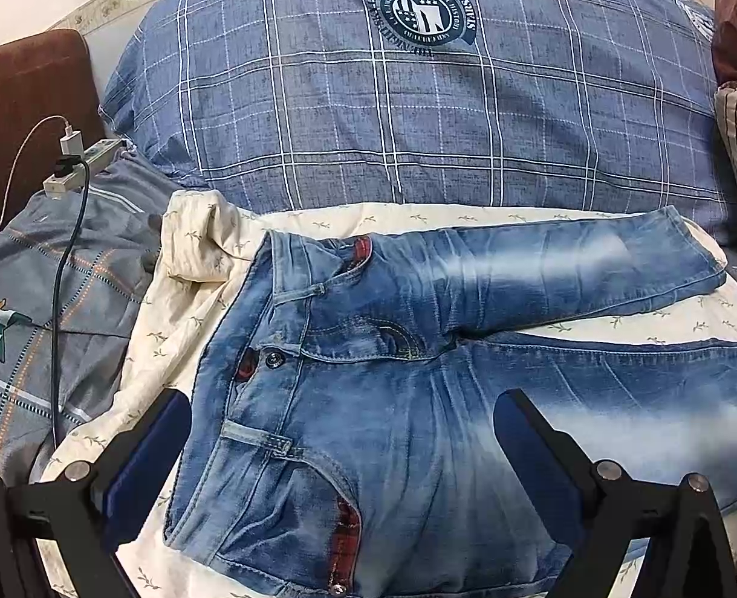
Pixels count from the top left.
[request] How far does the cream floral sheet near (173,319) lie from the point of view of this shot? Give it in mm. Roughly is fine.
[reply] 367
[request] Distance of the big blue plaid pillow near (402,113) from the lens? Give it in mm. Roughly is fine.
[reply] 471
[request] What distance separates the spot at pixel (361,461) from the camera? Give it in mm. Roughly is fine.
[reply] 218
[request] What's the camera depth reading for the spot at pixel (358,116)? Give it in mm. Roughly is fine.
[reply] 477
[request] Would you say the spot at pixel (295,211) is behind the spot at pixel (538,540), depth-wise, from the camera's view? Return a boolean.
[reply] true
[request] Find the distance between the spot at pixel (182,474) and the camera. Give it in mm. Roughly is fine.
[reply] 220
